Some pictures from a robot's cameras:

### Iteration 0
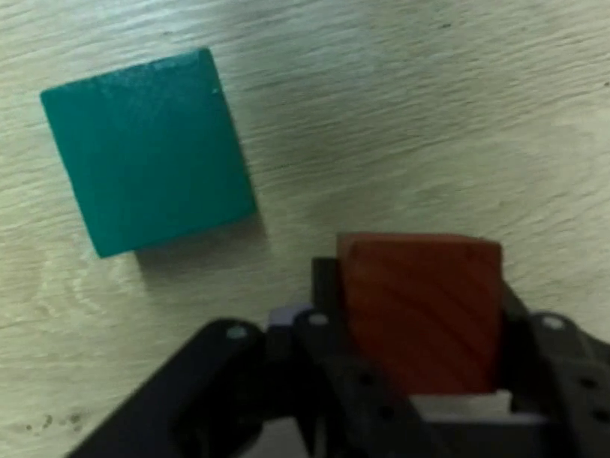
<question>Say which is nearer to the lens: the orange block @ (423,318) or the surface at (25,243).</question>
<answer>the orange block @ (423,318)</answer>
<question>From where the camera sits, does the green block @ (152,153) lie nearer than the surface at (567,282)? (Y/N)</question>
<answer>Y</answer>

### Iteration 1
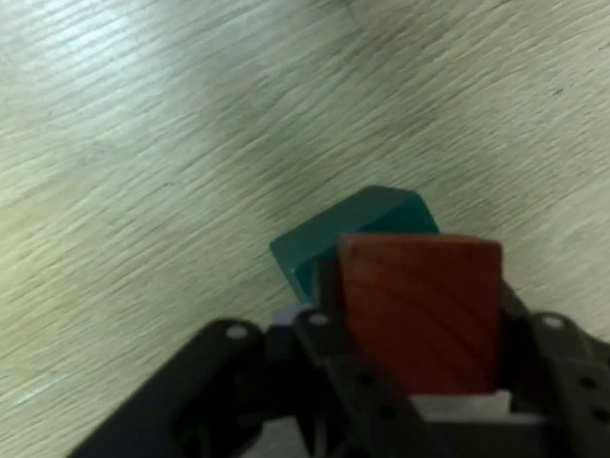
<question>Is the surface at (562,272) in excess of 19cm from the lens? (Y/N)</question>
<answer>Y</answer>
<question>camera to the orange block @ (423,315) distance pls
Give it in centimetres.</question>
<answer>13.9cm</answer>
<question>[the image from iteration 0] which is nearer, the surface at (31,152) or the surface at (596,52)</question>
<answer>the surface at (31,152)</answer>
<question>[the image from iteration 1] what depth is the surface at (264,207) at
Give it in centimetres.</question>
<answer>21.9cm</answer>
